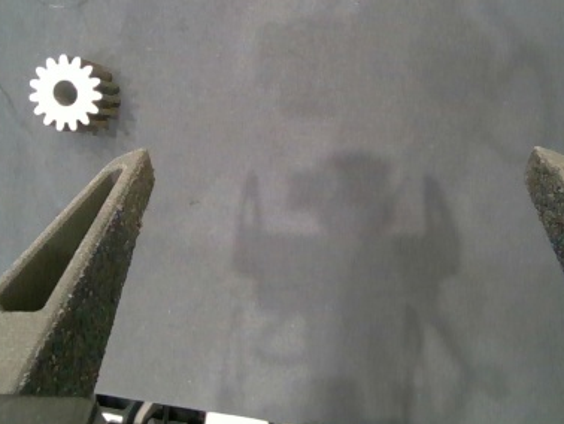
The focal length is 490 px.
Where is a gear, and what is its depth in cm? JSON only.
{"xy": [73, 96], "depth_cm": 27.8}
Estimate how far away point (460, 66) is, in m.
0.272
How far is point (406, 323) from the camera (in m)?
0.285
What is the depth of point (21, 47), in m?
0.292
